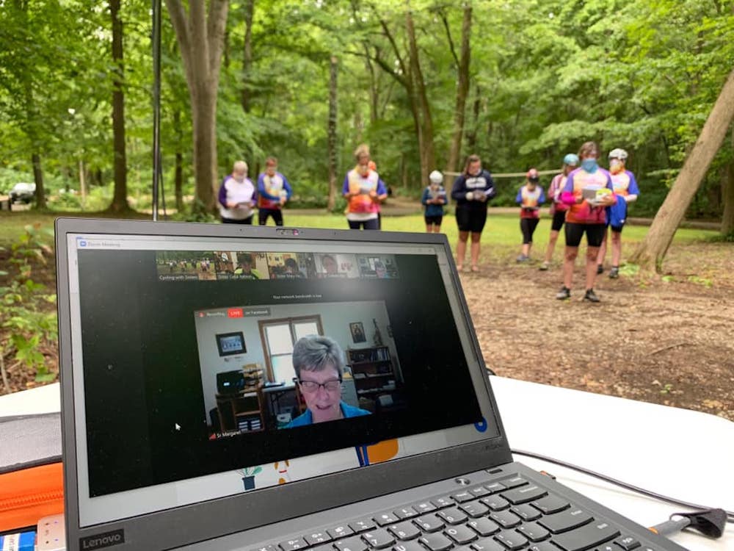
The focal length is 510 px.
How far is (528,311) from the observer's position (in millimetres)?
2301

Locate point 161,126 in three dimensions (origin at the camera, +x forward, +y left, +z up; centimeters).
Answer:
(185, 75, 54)

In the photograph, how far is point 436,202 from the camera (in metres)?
3.49

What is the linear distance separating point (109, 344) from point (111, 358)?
0.01 metres

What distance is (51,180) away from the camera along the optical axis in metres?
1.58

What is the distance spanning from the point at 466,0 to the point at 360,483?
2305 millimetres

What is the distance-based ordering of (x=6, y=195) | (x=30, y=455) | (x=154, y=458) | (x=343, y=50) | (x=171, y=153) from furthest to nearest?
(x=343, y=50) > (x=171, y=153) > (x=6, y=195) > (x=30, y=455) > (x=154, y=458)

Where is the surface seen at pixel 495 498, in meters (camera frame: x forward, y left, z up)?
(0.48, -0.12, -0.21)

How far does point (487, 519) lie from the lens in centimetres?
45

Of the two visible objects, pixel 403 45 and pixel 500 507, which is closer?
pixel 500 507

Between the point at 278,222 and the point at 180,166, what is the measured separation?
50.6 inches

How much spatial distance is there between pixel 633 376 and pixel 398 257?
3.83 ft

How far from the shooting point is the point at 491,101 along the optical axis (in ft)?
8.15

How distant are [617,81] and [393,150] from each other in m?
1.87

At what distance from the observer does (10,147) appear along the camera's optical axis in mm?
1537

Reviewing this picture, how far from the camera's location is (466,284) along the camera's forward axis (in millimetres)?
2295

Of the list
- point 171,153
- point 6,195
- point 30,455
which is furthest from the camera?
point 171,153

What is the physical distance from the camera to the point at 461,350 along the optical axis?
61cm

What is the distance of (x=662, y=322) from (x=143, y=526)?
64.5 inches

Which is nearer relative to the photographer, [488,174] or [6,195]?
[6,195]

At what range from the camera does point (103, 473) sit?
385 mm

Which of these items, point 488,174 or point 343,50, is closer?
point 343,50

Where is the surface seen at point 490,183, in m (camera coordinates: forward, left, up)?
(3.17, -0.77, 0.58)
